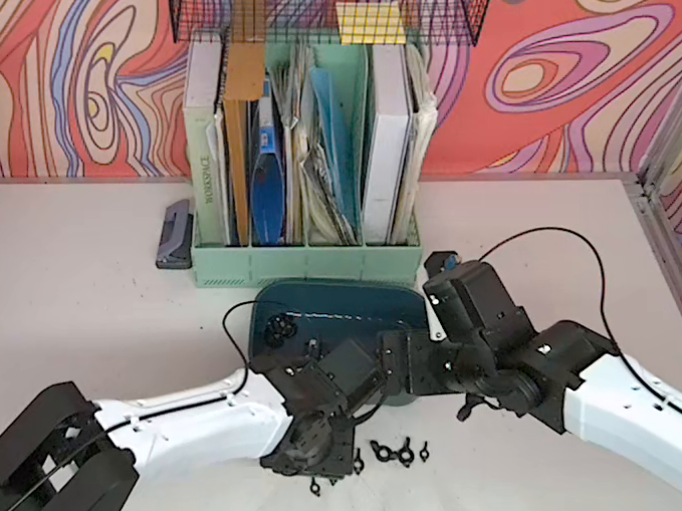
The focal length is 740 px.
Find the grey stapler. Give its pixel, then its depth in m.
(175, 250), 1.084 m
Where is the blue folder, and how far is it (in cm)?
(268, 192), 102.3 cm
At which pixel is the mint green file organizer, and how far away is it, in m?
(313, 183), 0.965 m
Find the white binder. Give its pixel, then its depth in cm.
(388, 107), 93.8 cm
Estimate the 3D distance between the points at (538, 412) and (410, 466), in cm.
35.7
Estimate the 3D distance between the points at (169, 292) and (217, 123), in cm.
29.7
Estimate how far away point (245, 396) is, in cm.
60.3
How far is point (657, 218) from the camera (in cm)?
123.5
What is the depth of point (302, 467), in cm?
76.3
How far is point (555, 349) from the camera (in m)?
0.60
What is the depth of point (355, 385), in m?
0.72
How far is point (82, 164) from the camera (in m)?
1.24
